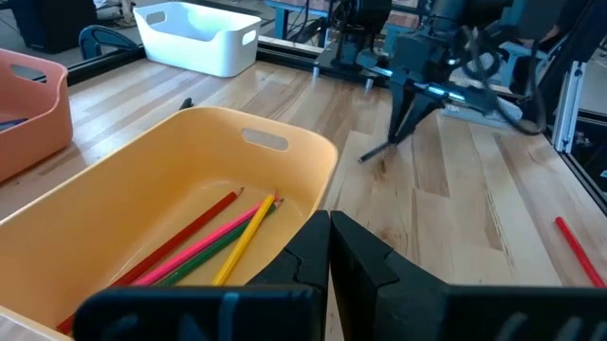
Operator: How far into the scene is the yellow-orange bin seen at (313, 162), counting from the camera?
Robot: 26.6 cm
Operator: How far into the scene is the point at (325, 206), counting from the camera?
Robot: 30.9 cm
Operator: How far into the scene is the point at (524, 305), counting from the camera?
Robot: 3.5 cm
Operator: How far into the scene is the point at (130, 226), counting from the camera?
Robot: 23.1 cm
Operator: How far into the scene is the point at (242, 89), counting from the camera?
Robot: 51.1 cm
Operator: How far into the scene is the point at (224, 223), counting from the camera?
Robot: 26.9 cm
